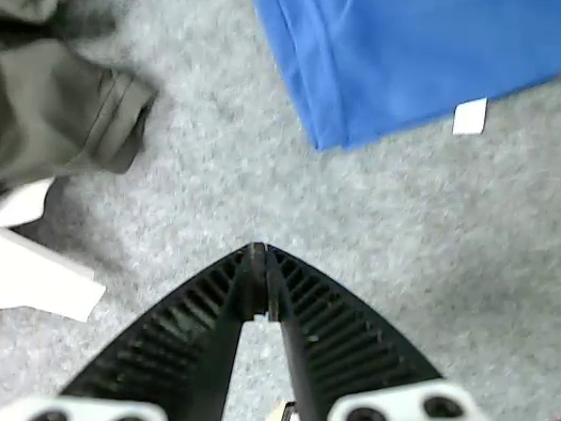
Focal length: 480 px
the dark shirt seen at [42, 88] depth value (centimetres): 20.9
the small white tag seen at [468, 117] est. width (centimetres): 1.5
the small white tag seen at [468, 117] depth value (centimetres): 23.7
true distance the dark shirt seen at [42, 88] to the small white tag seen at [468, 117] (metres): 0.196
